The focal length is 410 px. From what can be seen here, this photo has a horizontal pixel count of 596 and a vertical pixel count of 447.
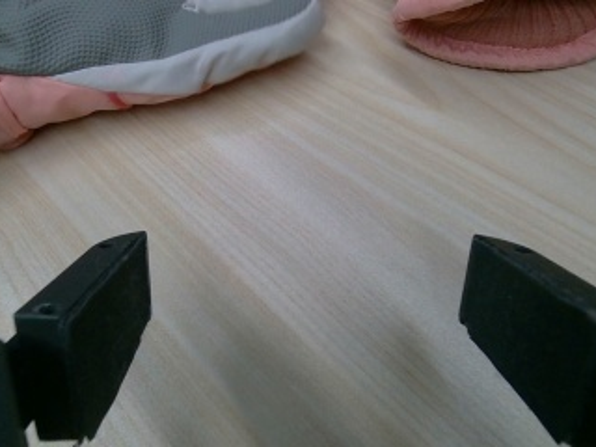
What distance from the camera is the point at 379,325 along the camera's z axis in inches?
4.94

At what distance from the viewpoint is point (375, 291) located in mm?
131

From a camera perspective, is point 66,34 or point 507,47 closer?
point 66,34

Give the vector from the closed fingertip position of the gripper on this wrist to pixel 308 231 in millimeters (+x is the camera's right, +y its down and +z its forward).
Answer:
(4, -4, 27)

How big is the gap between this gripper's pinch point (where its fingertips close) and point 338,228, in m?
0.03

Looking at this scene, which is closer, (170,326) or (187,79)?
(170,326)

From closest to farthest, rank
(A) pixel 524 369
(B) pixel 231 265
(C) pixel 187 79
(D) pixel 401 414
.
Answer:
(A) pixel 524 369 → (D) pixel 401 414 → (B) pixel 231 265 → (C) pixel 187 79

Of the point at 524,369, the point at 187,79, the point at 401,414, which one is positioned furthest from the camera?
the point at 187,79

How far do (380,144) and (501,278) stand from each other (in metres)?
0.09

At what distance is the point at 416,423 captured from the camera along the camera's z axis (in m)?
0.11

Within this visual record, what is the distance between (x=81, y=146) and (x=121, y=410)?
104 mm

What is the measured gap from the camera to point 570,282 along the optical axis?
0.07m

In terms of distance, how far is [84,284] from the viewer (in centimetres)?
6.6

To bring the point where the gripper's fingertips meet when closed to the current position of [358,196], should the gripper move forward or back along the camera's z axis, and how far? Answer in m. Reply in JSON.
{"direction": "forward", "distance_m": 0.034}

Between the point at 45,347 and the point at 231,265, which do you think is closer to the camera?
the point at 45,347

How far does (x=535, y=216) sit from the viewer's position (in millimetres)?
143

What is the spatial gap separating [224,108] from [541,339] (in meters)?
0.14

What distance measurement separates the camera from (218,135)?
16.0cm

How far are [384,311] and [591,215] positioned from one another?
0.08 metres

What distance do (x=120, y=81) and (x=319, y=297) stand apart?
111 mm

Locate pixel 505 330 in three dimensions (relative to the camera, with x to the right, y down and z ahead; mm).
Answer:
(40, 21, 82)

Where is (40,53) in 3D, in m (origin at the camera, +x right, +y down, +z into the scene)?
(-0.095, -0.063, 0.141)

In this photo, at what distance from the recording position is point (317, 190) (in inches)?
5.82

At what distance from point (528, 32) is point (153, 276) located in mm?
173

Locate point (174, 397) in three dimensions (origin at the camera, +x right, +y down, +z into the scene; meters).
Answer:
(-0.036, 0.051, 0.116)

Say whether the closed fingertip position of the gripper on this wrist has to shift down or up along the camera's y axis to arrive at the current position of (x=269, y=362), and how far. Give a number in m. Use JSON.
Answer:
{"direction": "down", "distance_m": 0.035}

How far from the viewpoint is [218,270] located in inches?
5.26
